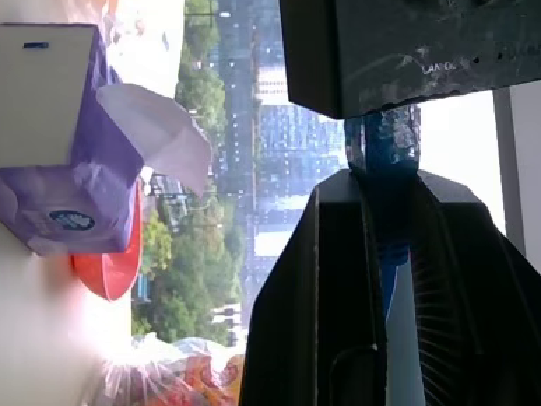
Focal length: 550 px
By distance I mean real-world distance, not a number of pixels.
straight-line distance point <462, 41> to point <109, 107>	27cm.
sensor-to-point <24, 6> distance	36cm.
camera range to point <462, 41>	7cm.
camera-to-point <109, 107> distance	31cm.
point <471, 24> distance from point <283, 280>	4cm.
